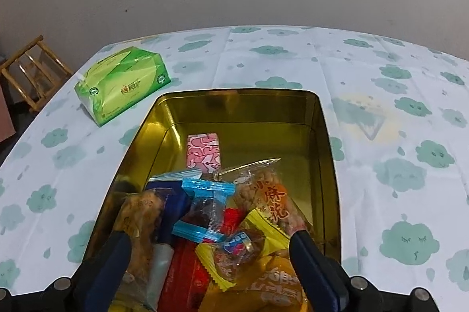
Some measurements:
<question>Range to the green tissue box at pixel column 122, row 83, in mm? Reply in plain English.</question>
<answer>It's about 325 mm away.</answer>
<question>Before I do anything, I need to know how wide the pink packet at pixel column 203, row 151 is. Report lengths in mm. Reply in plain English.</question>
<answer>32 mm</answer>
<question>What's the straight distance from the pink packet at pixel column 203, row 151 over to the wrapped snacks at pixel column 211, row 216, in mm? Reply in plain English.</question>
<answer>Just about 74 mm.</answer>
